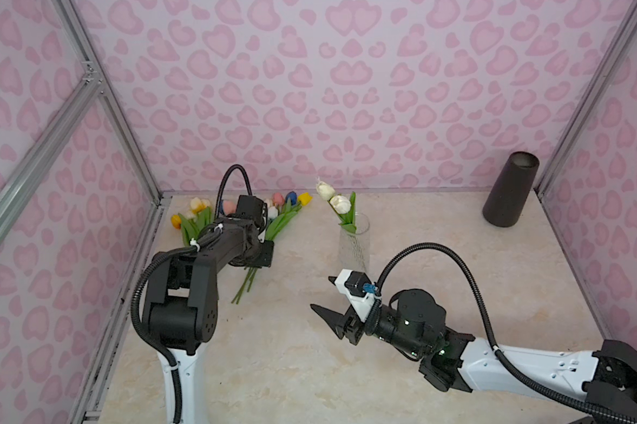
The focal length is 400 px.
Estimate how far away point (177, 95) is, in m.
1.012
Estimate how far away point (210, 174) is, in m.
1.208
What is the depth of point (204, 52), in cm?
93.4
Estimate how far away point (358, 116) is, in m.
1.069
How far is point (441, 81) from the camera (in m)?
1.000
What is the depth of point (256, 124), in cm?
108.4
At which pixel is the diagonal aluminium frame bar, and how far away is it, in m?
(35, 154), 0.746 m
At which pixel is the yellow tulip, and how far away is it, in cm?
(302, 200), 117.6 cm
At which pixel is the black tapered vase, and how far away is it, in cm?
(506, 200), 110.0 cm
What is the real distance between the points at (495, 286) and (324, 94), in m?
0.651
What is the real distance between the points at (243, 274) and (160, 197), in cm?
41.8
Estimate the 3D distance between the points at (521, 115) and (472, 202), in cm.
27.4
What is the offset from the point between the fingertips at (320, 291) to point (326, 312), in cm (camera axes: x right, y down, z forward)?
1.0, 2.7, -5.1
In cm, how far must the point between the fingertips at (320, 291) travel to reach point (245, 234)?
18.2
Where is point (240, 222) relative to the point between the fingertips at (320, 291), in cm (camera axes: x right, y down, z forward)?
-15.5, -12.9, 3.1
